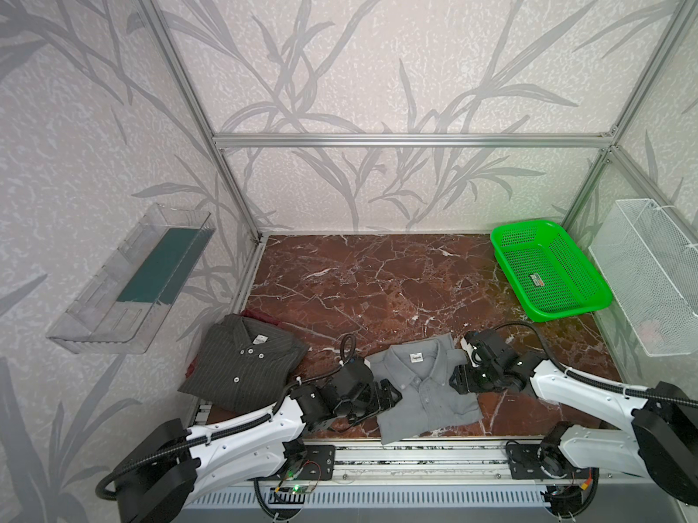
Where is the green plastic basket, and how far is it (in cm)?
(547, 275), 111.5 cm
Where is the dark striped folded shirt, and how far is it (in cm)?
(242, 352), 87.2 cm
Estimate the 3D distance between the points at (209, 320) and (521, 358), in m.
0.903
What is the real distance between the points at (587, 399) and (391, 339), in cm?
55.2
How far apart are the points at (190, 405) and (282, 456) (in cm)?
44.4
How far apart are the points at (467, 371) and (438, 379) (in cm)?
10.5
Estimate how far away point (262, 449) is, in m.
0.604
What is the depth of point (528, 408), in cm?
84.5
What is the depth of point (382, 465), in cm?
76.6
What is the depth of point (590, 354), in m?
0.939
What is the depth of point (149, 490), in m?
0.418
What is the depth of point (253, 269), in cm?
117.0
